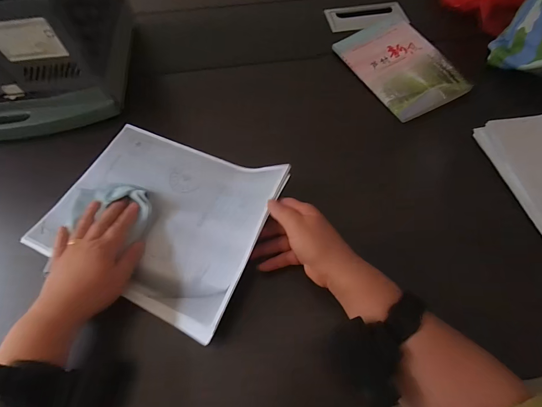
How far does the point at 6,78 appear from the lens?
45.0cm

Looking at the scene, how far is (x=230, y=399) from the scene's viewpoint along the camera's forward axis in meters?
0.328

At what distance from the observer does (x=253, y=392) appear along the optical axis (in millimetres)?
334

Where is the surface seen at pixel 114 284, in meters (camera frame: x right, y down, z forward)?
(-0.176, 0.092, 0.359)

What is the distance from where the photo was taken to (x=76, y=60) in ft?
1.429

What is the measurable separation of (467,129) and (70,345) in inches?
23.00

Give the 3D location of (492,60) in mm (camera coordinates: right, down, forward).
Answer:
(390, -252, 524)

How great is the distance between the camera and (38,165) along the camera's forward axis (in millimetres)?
653

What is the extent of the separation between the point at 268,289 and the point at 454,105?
41.4 cm

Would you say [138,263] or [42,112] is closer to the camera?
[138,263]

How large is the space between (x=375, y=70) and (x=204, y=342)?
49.6cm

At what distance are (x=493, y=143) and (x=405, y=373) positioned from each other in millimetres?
358

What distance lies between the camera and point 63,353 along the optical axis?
30.4 centimetres

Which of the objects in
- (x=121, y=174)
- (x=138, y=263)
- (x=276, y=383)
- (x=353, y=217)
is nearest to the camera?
(x=276, y=383)

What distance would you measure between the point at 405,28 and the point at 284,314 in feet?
1.781

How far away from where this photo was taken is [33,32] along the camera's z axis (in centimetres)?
39.9

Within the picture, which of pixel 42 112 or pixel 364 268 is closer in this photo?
pixel 364 268

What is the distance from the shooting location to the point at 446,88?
1.614ft

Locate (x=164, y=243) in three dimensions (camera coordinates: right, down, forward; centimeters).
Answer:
(-13.6, 5.1, 40.4)

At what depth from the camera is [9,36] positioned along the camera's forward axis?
0.399 m

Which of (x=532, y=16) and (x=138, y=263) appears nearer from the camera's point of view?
(x=138, y=263)

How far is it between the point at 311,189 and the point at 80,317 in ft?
1.296

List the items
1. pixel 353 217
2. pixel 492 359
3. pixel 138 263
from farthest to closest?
pixel 353 217
pixel 138 263
pixel 492 359
